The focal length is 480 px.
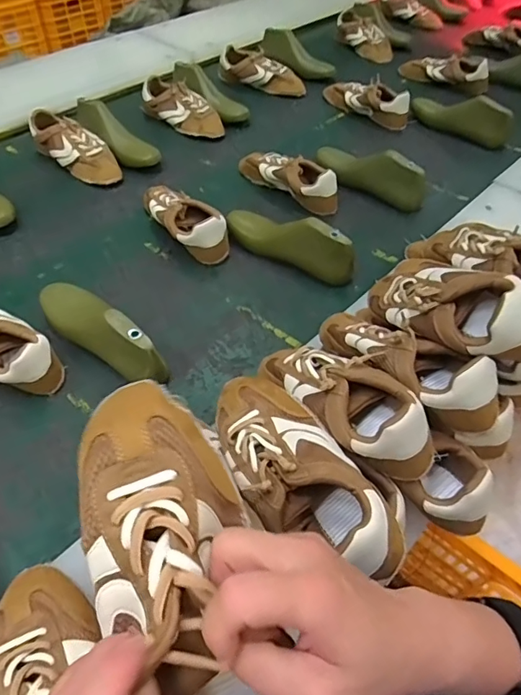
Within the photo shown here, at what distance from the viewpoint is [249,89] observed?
1260 millimetres

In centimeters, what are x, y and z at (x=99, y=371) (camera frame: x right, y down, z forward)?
(-21.9, 3.3, 65.7)

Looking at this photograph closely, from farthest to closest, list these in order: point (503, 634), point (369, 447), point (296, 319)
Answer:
point (296, 319), point (369, 447), point (503, 634)

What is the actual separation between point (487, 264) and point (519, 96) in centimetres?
106.1

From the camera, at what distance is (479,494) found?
0.439 metres

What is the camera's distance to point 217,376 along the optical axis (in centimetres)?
65.7

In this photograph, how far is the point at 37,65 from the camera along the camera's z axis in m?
1.253

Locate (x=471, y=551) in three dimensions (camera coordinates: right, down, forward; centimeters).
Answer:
(25.9, 24.9, 59.1)

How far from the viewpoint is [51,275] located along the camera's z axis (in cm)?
77.9

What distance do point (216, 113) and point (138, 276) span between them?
520mm

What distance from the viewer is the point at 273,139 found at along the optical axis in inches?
43.41

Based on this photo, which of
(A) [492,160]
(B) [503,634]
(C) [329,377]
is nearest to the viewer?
(B) [503,634]

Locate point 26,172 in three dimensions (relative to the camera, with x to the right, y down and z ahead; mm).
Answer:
(-470, -351, 971)

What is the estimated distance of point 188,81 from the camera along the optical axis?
112.2cm

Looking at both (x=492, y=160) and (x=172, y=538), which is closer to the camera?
(x=172, y=538)

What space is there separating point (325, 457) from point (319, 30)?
153.0 centimetres

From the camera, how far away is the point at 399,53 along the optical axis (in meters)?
1.506

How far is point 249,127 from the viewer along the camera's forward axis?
1.144m

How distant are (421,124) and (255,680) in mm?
1219

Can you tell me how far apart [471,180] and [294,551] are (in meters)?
1.062

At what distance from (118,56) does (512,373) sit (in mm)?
1296

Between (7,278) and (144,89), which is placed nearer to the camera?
(7,278)

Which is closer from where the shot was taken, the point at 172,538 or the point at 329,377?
the point at 172,538
